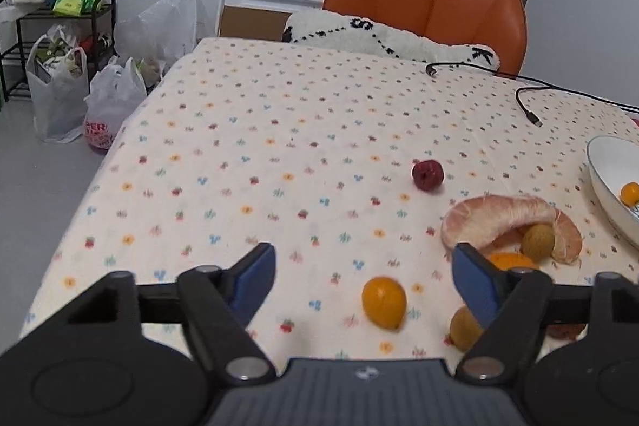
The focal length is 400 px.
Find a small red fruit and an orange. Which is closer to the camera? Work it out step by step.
Small red fruit: pixel (428, 175), depth ≈ 30.2 cm
Orange: pixel (383, 297), depth ≈ 19.7 cm
Comparison: 19.7 < 30.2
Answer: orange
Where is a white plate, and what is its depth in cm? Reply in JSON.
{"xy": [618, 163], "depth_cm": 39.5}
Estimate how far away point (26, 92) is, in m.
1.431
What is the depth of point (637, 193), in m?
0.338
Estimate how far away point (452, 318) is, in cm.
21.5
